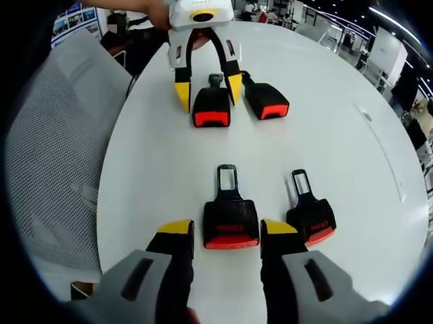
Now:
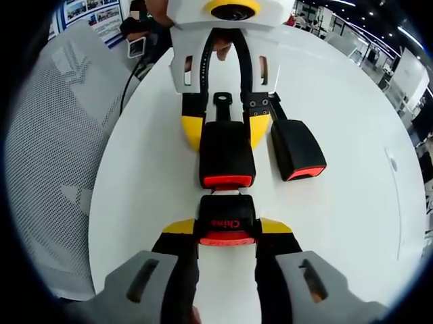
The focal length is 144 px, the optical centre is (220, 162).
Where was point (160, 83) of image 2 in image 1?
[154, 74]
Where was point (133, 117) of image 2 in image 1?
[135, 100]
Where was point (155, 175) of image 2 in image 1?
[159, 130]
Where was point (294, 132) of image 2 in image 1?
[262, 89]
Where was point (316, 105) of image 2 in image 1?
[284, 78]
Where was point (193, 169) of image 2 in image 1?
[189, 121]
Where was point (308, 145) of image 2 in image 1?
[273, 94]
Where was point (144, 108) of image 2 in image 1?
[143, 93]
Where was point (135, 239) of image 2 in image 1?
[142, 180]
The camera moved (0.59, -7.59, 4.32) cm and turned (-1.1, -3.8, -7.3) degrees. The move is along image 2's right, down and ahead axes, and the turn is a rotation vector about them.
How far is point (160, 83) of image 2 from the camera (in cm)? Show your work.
Match in image 1: (154, 74)
Lens distortion: too large to triangulate
Depth by eye ≈ 24.2 cm
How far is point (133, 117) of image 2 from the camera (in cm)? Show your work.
Match in image 1: (135, 100)
Lens distortion: too large to triangulate
Depth by eye ≈ 19.8 cm
